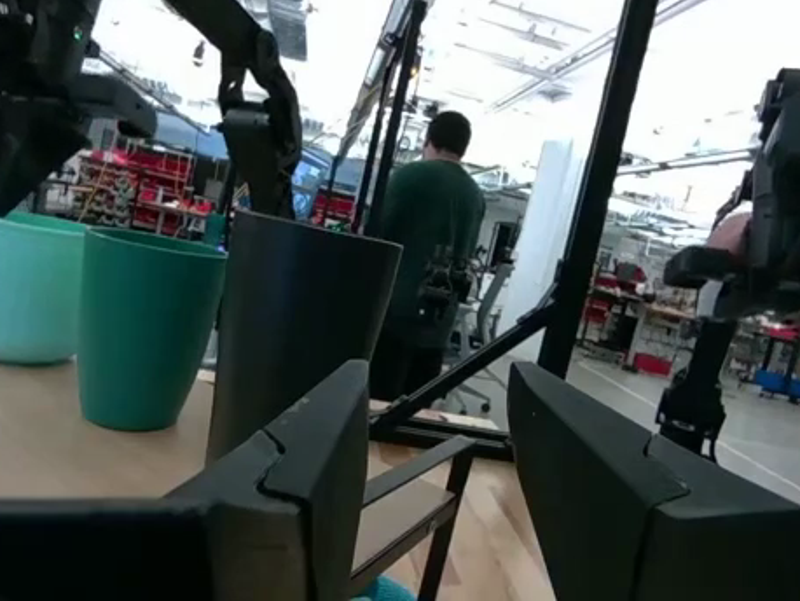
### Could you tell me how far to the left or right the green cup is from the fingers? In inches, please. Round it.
left: 5 in

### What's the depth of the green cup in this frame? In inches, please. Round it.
11 in

